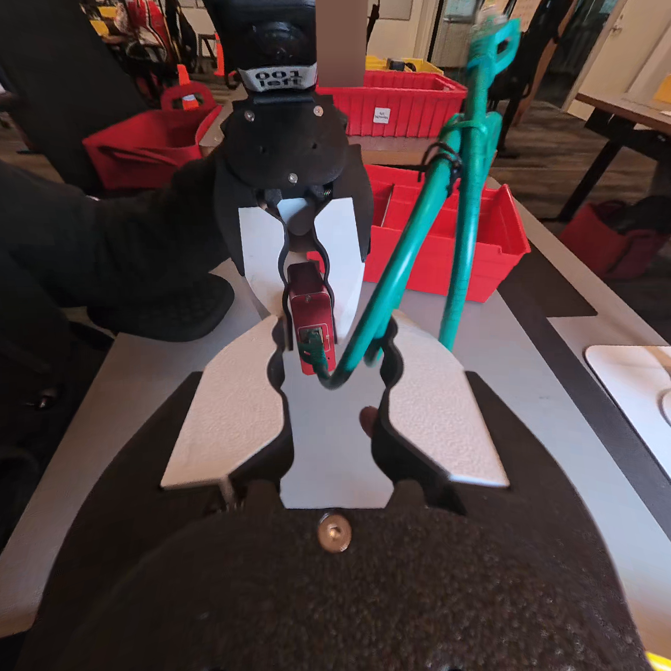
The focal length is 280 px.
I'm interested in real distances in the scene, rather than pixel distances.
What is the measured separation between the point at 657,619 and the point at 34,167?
12.670 feet

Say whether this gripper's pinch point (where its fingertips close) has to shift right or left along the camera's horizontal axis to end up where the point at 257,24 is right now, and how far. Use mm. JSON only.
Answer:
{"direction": "left", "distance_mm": 27}

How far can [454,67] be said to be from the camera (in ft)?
15.424

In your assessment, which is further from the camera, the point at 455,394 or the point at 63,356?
the point at 63,356

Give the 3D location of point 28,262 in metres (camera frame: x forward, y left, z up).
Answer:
(0.308, 0.335, 0.080)

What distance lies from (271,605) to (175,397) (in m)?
0.059

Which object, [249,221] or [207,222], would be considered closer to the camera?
[249,221]

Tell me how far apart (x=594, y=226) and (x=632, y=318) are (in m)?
1.723

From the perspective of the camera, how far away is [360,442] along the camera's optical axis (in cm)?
29.2

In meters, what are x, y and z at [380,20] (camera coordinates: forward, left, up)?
(4.619, -0.731, 5.169)

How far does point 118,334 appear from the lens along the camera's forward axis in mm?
368

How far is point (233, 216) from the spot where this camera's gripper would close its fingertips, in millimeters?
92

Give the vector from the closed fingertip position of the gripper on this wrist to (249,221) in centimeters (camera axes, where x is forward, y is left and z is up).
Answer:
(2.7, 5.2, 6.1)

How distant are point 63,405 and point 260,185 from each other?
0.304 m

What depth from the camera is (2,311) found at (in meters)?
0.266

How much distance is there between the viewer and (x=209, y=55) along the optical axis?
4219mm

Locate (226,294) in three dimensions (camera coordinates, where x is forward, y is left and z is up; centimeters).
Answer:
(40.4, 15.7, 5.9)

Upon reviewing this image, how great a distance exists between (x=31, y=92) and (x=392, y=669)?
3.752 feet

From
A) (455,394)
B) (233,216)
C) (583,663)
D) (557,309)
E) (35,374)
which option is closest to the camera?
(583,663)

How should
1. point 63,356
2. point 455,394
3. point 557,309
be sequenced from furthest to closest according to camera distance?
point 557,309 → point 63,356 → point 455,394

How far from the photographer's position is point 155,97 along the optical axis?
3.223 meters

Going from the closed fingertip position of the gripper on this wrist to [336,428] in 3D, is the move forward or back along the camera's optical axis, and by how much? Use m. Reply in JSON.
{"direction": "forward", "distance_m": 0.156}

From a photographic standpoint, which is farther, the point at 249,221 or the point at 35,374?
the point at 35,374

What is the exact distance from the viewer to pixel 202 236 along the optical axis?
11.93 inches

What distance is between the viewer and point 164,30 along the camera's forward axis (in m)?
3.146

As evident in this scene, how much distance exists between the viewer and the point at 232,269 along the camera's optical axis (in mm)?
465

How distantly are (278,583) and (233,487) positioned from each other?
0.079 ft
